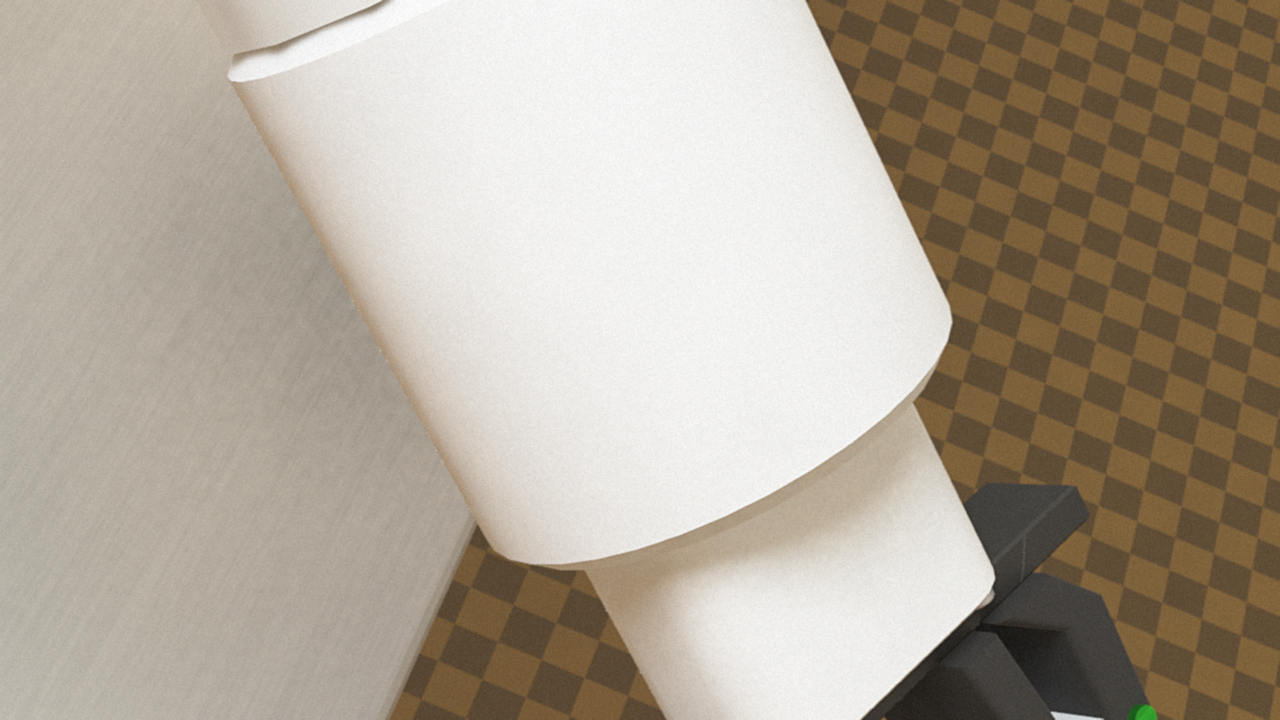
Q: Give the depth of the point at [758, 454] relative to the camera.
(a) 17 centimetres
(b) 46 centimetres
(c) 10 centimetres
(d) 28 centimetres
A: d
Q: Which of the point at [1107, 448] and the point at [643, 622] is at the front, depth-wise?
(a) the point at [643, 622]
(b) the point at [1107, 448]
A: a
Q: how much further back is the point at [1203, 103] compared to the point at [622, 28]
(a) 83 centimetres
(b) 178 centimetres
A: b
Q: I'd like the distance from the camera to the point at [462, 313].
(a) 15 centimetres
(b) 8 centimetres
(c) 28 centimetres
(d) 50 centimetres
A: c
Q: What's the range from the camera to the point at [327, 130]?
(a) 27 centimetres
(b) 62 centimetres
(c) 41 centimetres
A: a
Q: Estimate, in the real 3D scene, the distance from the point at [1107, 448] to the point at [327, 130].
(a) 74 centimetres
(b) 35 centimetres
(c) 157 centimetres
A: c
